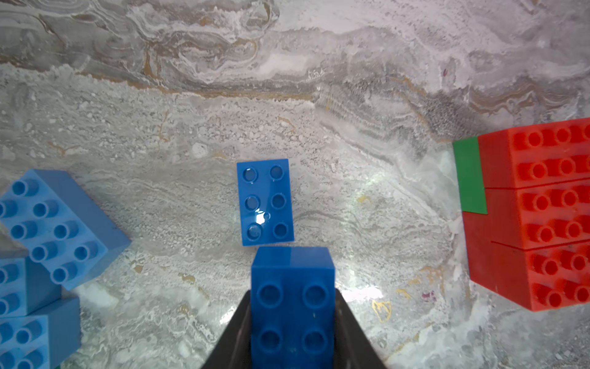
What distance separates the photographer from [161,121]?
142 millimetres

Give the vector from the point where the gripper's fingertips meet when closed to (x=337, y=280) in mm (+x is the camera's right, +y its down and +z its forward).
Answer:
(31, 15, 51)

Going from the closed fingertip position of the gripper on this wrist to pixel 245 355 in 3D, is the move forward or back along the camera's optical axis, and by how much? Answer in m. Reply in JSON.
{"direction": "back", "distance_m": 0.021}

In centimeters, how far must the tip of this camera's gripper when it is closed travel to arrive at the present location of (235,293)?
6.6

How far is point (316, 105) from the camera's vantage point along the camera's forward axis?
0.148 metres

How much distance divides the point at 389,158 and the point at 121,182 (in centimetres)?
18.7

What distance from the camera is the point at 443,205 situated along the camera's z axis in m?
0.151

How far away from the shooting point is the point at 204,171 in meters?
0.143

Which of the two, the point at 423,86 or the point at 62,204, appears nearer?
the point at 62,204

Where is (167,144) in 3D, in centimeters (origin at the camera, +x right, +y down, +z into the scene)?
(-8.6, -2.4, 14.2)

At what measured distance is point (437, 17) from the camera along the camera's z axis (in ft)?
0.501

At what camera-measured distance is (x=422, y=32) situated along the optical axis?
15.2cm

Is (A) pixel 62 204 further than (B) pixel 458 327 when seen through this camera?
No

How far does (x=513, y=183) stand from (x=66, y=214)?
0.256 meters

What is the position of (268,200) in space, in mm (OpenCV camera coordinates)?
(-15, 11, 125)

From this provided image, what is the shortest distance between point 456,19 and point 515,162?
0.110m

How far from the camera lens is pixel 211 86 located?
0.144m

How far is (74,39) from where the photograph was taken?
0.460 feet

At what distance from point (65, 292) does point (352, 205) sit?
201 mm

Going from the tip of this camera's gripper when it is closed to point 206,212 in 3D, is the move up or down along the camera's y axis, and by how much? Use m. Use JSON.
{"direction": "up", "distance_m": 0.030}

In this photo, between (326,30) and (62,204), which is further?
(326,30)

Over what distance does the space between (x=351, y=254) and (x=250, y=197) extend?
0.081 m

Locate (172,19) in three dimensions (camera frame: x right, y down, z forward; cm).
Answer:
(-8.4, -10.5, 14.4)

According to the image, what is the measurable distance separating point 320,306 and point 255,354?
3.1 cm

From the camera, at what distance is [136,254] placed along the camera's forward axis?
0.140 m
